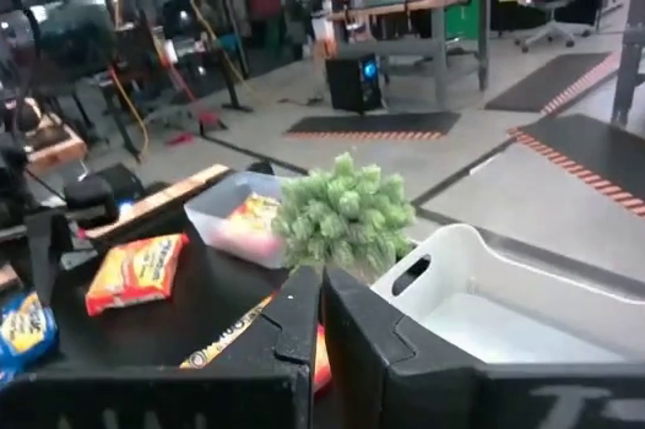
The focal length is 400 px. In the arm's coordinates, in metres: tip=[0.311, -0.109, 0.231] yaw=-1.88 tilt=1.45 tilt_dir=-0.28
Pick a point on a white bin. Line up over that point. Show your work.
White bin: at (511, 307)
Spot straight below the gripper: below the image
Error right in the image ~ 0.146 m
Error up in the image ~ 0.197 m
Image right, in the arm's axes = (cos(yaw), sin(yaw)) = (cos(-1.88), sin(-1.88)) = (-0.304, -0.953)
Image up, in the arm's axes = (-sin(yaw), cos(yaw)) = (0.953, -0.304)
Move = error right * image right + error up * image up = 0.146 * (-0.304, -0.953) + 0.197 * (0.953, -0.304) = (0.143, -0.199) m
Target = tip + move = (0.311, -0.109) + (0.143, -0.199) = (0.454, -0.308) m
Distance to move = sqrt(0.143**2 + (-0.199)**2) = 0.245 m
Lined up before the move (within 0.02 m)? 0.245 >= 0.02, so no
